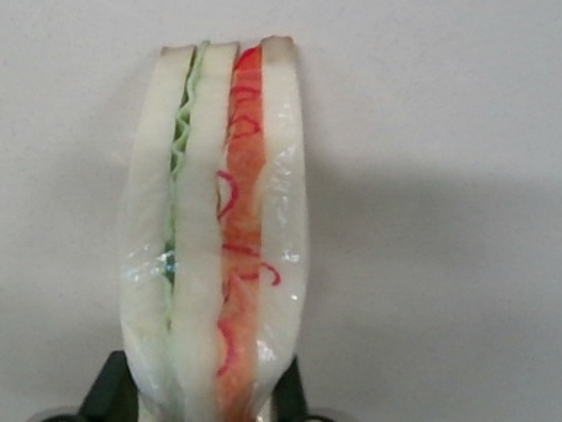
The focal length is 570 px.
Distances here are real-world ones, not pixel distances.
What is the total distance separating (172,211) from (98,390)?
4.6 cm

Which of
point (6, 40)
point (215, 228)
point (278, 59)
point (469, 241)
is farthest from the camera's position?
point (469, 241)

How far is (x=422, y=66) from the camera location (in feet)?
0.658

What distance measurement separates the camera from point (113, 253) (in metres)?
0.214

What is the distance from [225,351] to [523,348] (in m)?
0.148

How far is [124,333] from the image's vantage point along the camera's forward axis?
13.6 centimetres

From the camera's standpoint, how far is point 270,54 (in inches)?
6.68

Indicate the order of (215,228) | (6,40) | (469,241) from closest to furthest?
(215,228) → (6,40) → (469,241)

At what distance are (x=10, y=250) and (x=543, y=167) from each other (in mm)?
202

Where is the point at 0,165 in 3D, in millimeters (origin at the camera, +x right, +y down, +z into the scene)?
(-104, -17, 203)

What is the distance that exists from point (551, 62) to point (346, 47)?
0.235 ft

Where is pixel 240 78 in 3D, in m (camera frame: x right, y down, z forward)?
(-0.012, -0.037, 0.158)

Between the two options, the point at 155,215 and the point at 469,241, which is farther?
the point at 469,241

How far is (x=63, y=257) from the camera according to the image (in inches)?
8.40

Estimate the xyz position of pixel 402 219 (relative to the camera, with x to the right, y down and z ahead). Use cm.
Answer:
(4.5, 0.3, 21.5)

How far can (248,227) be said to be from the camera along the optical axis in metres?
0.136

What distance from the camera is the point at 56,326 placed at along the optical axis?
220 mm

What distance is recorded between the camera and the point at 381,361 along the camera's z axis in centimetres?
22.9

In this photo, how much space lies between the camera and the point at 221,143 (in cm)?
14.2

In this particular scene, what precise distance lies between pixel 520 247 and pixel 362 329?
0.220ft

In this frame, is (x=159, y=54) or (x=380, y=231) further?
(x=380, y=231)

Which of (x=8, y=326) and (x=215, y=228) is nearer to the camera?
(x=215, y=228)

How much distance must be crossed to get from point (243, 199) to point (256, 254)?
1.4cm
